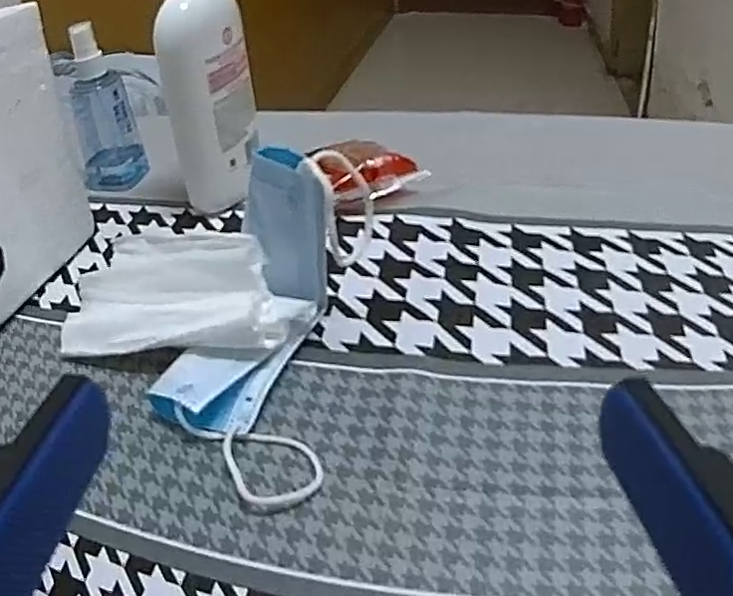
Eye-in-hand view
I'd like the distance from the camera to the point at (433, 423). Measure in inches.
9.8

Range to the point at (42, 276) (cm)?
33.6

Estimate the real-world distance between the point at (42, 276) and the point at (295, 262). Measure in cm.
17.3

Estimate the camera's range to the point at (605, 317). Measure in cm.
28.6

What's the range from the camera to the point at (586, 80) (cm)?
248.3

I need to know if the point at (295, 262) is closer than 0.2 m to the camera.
No

